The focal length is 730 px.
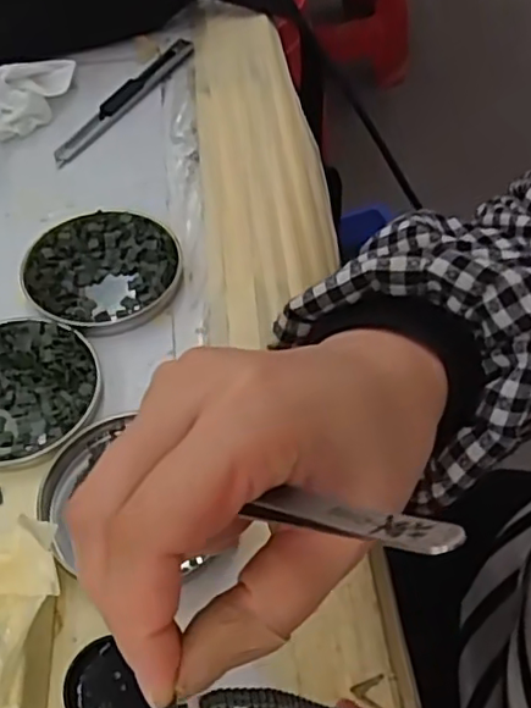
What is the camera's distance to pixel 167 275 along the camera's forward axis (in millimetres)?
360

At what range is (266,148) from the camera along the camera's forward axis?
1.404ft

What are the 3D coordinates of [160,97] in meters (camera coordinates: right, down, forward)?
(-0.067, -0.156, 0.468)

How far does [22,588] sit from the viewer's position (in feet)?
0.777

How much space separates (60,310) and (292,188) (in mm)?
143

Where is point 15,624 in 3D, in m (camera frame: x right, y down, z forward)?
(-0.084, 0.091, 0.230)

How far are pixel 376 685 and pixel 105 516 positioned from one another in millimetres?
136

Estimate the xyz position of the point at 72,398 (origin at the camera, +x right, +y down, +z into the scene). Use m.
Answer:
(-0.087, 0.021, 0.321)

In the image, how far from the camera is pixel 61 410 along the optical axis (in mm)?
318

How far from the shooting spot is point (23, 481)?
0.987 ft

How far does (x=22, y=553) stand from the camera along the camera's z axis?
0.244m

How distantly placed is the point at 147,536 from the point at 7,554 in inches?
4.37

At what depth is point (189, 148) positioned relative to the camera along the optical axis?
0.438m

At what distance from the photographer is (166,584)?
16.0cm

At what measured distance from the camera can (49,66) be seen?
46.4 cm
